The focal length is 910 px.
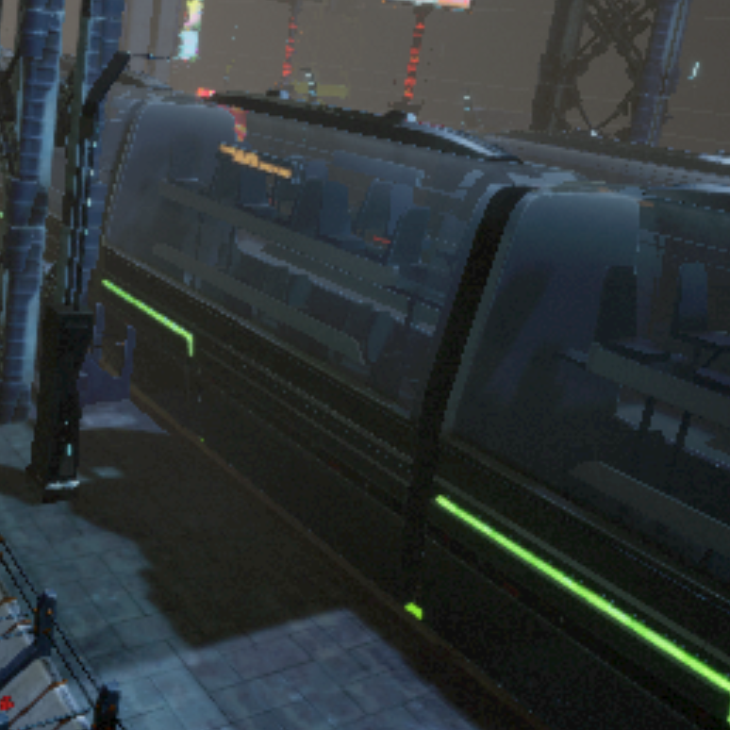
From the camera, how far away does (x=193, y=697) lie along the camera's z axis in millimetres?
8616

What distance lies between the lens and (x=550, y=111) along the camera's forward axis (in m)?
22.4

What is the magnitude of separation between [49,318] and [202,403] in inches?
135

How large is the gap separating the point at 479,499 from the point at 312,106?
615 centimetres

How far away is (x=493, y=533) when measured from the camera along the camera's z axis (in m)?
9.44

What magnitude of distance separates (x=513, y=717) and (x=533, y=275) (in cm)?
498

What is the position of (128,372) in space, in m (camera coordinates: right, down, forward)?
(-3.94, 0.09, 14.62)

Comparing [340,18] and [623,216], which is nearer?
[623,216]

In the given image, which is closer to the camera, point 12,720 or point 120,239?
point 12,720

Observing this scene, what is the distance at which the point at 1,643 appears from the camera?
7693mm

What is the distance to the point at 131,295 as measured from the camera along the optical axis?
14.9 m

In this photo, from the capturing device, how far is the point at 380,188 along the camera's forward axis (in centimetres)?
1294

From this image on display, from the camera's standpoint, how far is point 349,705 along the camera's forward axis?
9.03 meters

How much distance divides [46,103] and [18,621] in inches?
279

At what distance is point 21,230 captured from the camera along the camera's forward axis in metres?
12.0

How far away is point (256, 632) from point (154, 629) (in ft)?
3.50

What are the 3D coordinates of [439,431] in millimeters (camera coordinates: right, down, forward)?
(730, 668, 10325)

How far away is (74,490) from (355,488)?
139 inches

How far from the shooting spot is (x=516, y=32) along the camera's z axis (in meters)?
38.8

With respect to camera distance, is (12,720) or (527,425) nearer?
(12,720)

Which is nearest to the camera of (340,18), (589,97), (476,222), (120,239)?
(476,222)

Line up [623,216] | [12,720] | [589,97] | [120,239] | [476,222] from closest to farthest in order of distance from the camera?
[12,720] < [476,222] < [623,216] < [120,239] < [589,97]

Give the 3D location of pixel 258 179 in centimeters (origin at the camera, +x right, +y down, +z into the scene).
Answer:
(-163, -281, 1330)
